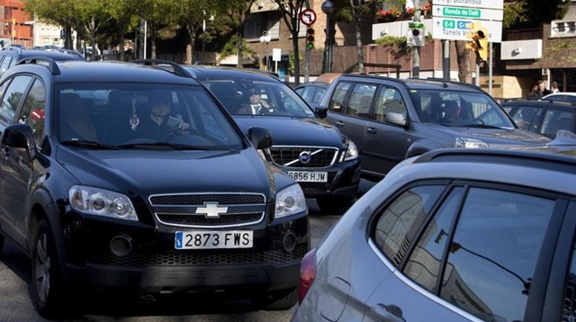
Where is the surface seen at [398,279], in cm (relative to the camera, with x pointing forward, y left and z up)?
(343, -37, -40)

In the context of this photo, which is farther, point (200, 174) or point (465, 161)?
point (200, 174)

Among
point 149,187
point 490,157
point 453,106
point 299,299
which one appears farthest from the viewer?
point 453,106

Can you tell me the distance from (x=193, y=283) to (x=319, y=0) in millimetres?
58419

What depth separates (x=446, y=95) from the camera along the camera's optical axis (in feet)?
48.0

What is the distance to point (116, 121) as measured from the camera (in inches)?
301

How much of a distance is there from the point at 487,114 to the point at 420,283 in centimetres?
1128

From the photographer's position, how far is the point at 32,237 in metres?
7.04

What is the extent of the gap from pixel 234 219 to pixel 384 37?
48.1 metres

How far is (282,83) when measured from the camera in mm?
13751

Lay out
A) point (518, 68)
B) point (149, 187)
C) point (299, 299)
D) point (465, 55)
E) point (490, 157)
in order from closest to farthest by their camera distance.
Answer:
point (490, 157) → point (299, 299) → point (149, 187) → point (465, 55) → point (518, 68)

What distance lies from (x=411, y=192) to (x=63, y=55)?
15835mm

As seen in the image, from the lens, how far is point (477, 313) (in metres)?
3.01

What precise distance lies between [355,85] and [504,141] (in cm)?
347

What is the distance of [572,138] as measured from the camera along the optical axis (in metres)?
3.87

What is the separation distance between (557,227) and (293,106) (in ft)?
34.8

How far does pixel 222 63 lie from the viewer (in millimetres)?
77943

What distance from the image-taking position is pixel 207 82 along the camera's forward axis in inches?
525

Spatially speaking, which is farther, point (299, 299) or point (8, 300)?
point (8, 300)

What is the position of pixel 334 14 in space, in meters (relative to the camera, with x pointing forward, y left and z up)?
(54.13, -2.47, 7.73)

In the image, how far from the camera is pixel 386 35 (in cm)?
5403

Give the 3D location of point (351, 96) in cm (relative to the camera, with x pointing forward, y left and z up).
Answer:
(1591, -98, 101)

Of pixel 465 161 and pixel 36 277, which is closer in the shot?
pixel 465 161
